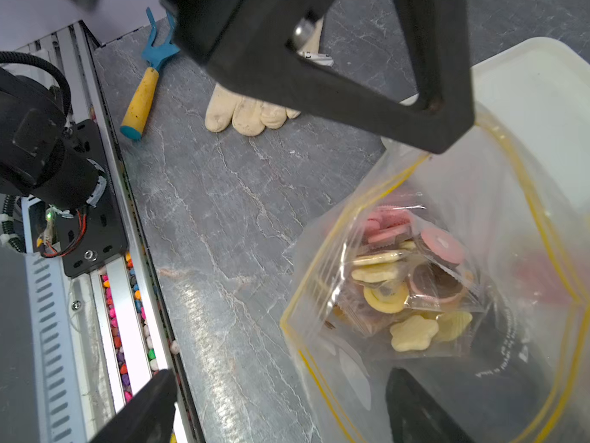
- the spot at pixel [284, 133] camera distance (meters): 0.354
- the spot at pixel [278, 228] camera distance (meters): 0.312
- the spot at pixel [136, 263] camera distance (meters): 0.311
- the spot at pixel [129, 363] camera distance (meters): 0.276
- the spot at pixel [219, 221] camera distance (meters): 0.320
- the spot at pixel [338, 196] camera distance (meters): 0.321
